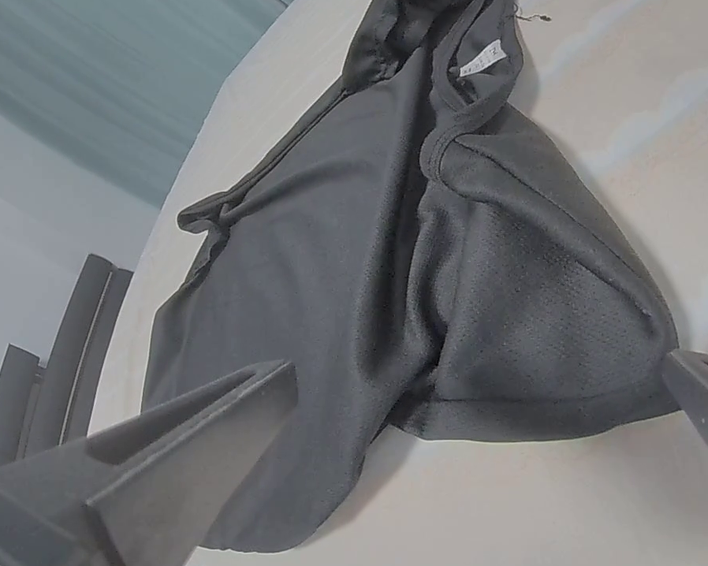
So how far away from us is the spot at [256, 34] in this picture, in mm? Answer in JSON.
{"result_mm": 1575}

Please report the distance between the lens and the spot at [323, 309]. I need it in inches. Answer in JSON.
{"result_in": 10.4}

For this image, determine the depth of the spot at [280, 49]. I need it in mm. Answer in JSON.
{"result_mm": 821}

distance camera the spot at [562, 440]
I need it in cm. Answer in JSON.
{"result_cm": 12.1}

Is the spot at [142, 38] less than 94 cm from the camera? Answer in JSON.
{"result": false}

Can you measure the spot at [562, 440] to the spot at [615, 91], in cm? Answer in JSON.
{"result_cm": 14.4}

